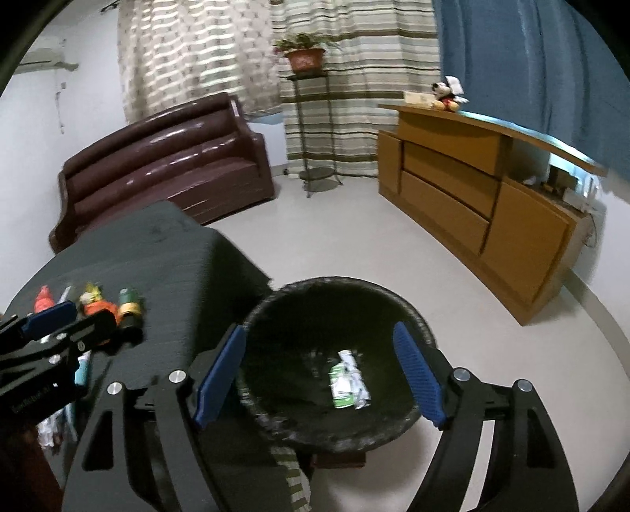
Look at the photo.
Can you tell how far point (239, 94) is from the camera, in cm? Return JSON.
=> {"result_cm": 167.0}
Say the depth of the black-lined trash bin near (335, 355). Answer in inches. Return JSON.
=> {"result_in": 14.9}
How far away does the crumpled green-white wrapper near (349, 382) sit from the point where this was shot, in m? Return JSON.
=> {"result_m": 0.318}
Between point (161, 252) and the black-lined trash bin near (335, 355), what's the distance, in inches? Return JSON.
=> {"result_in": 12.0}
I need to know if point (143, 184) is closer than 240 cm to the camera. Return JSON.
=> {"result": true}
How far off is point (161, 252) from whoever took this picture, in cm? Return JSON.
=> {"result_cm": 26.4}
